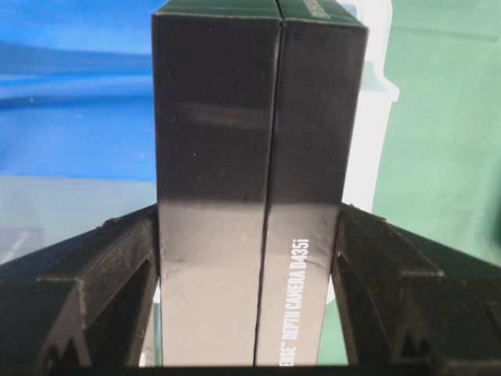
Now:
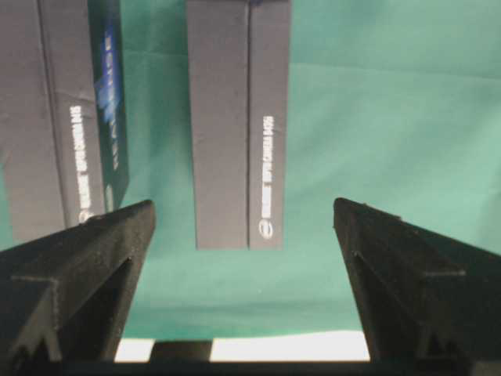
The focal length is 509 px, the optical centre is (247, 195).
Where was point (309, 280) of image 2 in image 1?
out of view
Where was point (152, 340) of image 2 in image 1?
out of view
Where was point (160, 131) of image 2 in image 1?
hidden
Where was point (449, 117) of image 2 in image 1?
hidden
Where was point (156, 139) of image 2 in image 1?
hidden
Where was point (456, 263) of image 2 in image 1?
on the gripper
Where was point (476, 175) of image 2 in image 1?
hidden
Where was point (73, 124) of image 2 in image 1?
hidden
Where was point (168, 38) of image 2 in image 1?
hidden
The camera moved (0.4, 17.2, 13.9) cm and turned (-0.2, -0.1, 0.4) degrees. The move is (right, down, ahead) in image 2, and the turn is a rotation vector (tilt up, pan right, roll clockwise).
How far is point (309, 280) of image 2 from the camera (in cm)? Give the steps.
Same point in image 1: out of view, so can't triangulate
Depth ~ 42.6 cm
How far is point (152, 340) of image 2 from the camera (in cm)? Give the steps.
Same point in image 1: out of view, so can't triangulate
Depth ~ 44.3 cm
